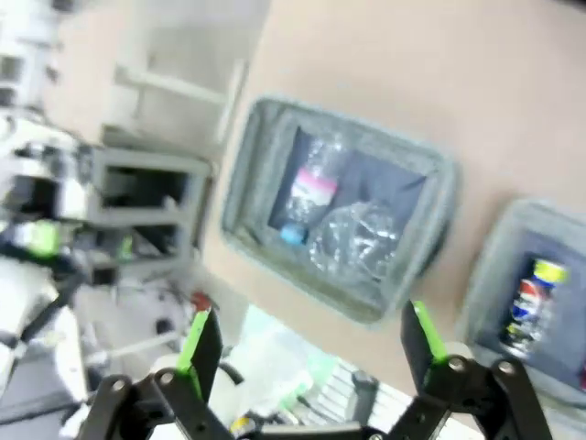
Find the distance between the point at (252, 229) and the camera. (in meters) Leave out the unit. 0.54
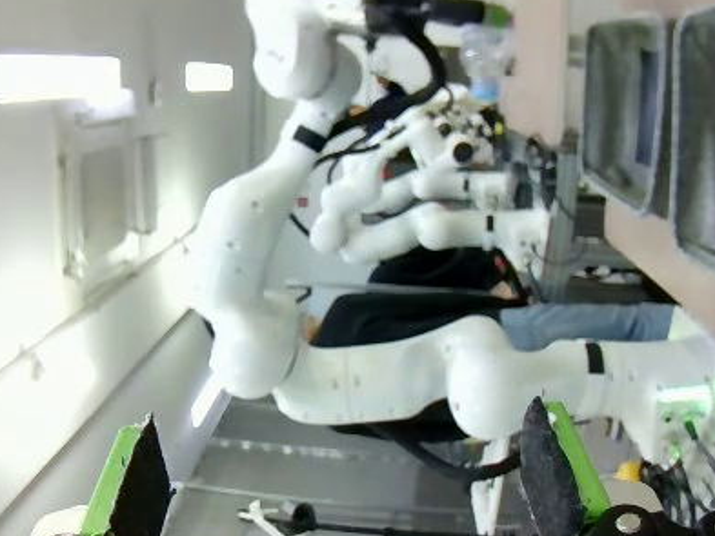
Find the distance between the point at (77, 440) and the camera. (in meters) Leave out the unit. 2.85
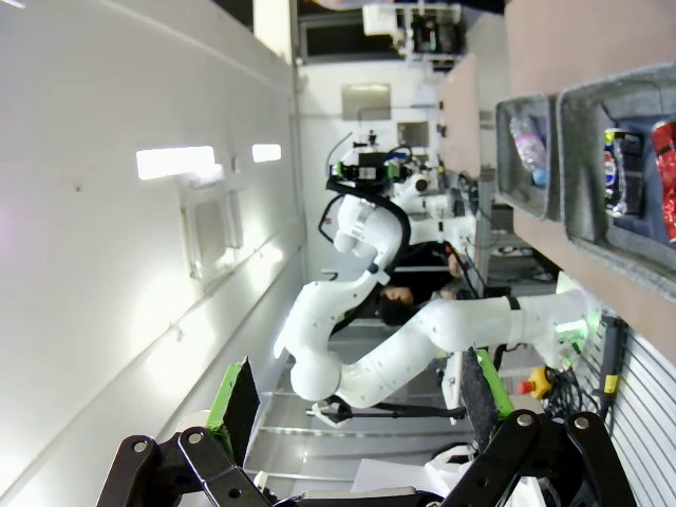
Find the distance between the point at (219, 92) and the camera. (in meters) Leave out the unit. 3.12
